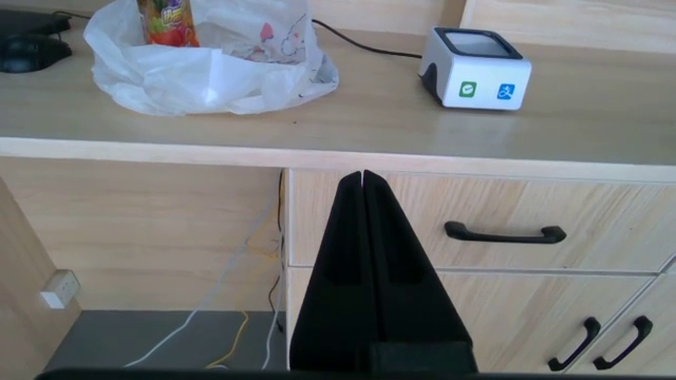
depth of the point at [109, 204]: 87.3 centimeters.
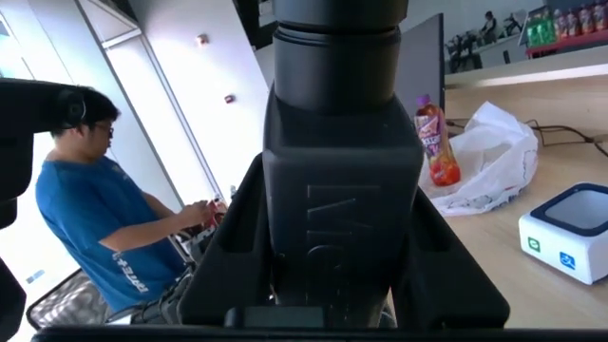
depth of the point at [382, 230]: 7.8 centimeters.
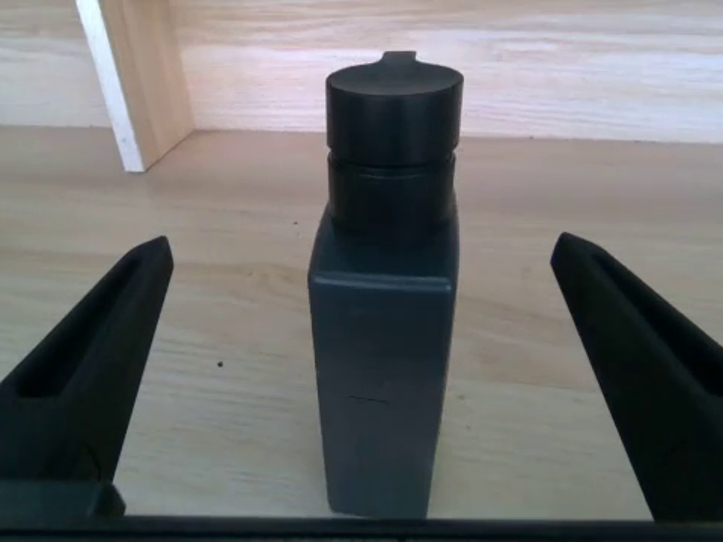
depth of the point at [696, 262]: 26.9 centimeters.
